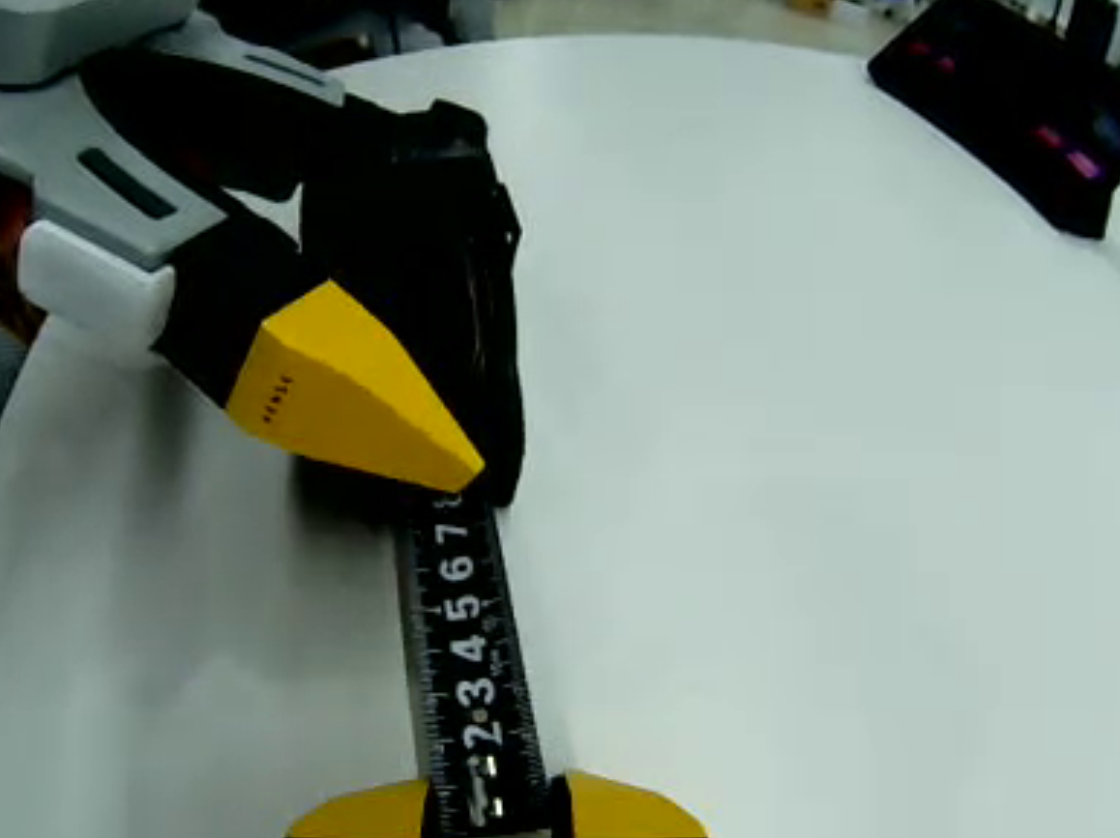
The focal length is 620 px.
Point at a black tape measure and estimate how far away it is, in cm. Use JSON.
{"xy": [474, 714], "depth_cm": 11.3}
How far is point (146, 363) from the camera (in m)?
0.222
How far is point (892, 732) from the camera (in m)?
0.124
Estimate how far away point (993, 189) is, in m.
0.252
